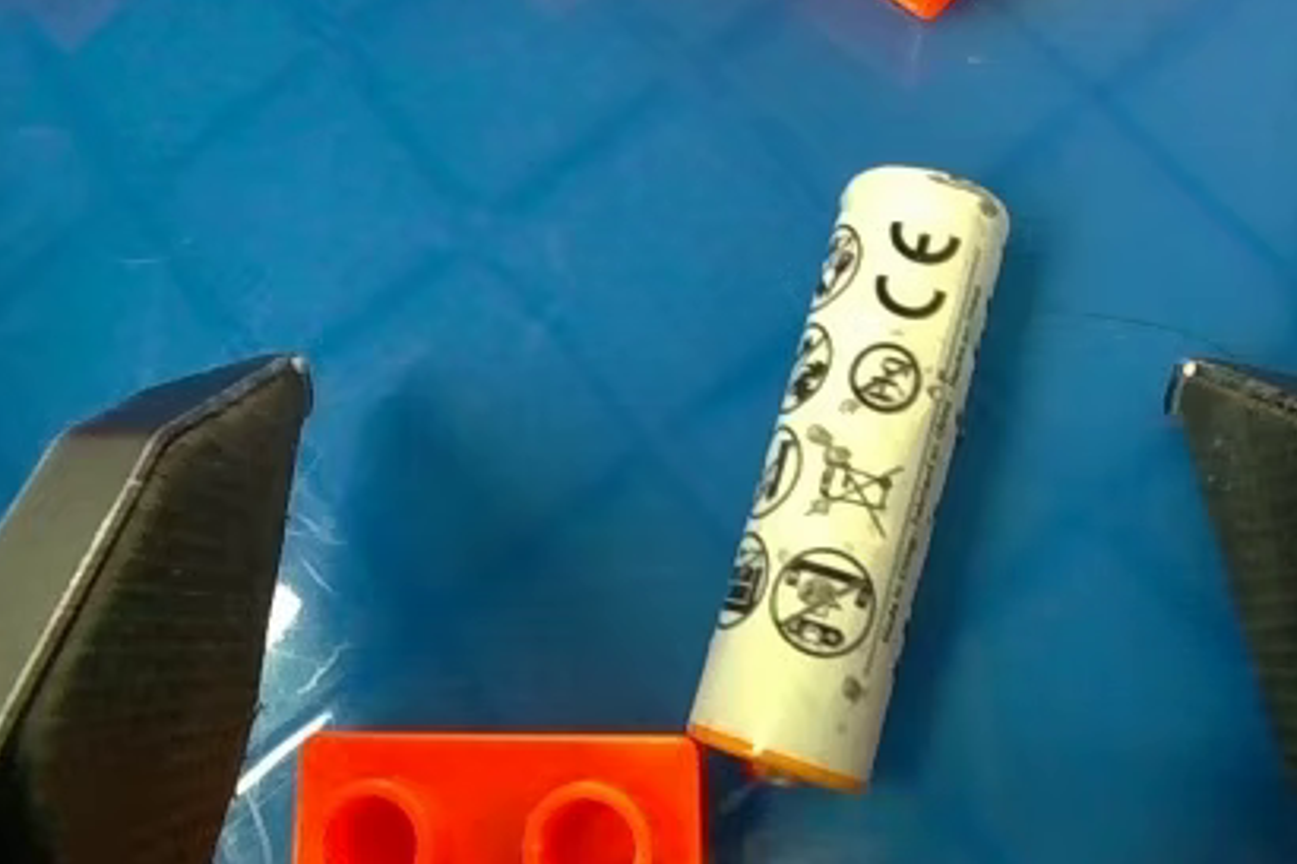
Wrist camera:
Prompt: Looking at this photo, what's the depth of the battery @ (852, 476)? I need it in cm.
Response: Roughly 9.7 cm from the viewpoint.

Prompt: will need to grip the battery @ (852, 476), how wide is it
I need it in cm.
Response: About 1.4 cm, judging by the image.

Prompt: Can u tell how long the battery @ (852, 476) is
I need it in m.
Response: Around 0.050 m, longest side.

